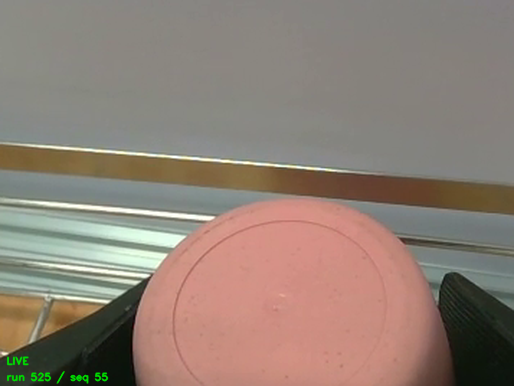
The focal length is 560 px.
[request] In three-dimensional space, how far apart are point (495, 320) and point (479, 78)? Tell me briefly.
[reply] 122 millimetres
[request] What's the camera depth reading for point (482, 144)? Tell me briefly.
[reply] It's roughly 230 millimetres from the lens.
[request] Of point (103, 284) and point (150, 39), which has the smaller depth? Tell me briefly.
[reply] Point (150, 39) is the nearer one.
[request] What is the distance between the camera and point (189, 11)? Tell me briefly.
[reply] Somewhere near 211 millimetres.
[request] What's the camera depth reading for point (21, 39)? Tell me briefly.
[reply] Roughly 243 millimetres.
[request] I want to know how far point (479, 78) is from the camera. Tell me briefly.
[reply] Roughly 203 millimetres from the viewpoint.
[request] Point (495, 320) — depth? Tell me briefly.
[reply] About 108 millimetres from the camera.
